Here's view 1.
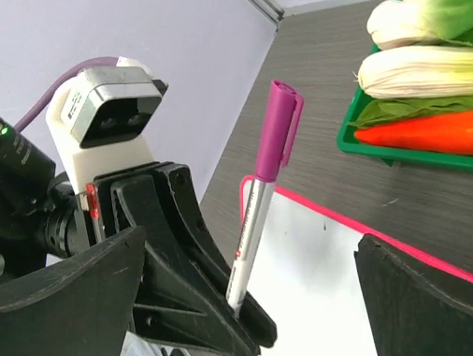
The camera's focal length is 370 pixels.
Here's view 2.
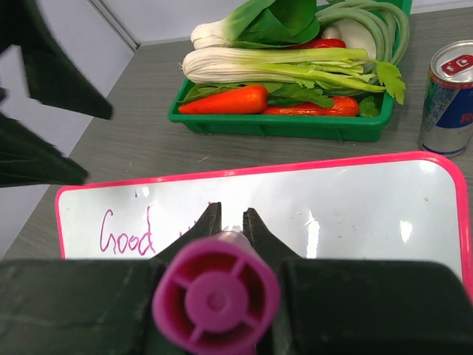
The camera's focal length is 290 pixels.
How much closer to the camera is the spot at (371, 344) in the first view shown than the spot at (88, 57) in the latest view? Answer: 515 millimetres
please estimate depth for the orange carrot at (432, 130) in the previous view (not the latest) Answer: Approximately 368 millimetres
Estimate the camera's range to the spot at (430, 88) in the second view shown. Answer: Approximately 284 millimetres
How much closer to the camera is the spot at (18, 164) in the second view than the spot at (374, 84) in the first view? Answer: 218 millimetres
